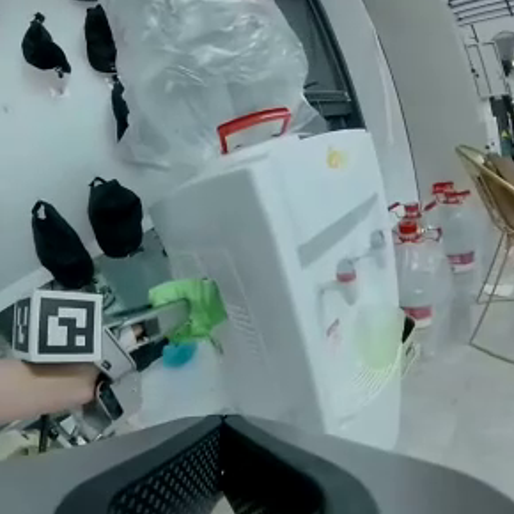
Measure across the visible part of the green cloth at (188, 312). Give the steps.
True size ≈ 8.7 cm
Edges: (178, 279), (198, 340)
Size in the image = √((198 − 178)² + (340 − 279)²) = 64 px
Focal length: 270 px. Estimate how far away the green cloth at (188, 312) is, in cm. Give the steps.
Depth = focal length × true size / size in the image = 270 × 8.7 / 64 = 36.7 cm
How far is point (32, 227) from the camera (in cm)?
64.2
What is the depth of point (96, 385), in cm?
25.6
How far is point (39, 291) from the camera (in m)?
0.211
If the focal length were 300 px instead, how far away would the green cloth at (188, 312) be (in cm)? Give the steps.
Depth = focal length × true size / size in the image = 300 × 8.7 / 64 = 40.8 cm
